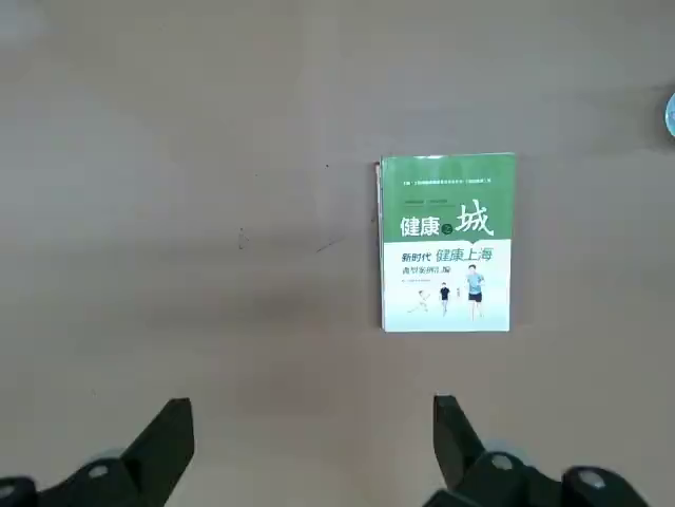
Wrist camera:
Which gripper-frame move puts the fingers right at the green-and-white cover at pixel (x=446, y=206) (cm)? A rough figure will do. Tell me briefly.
Travel 15cm right, 7cm up and 40cm forward.
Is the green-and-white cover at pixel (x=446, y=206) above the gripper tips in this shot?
Yes.
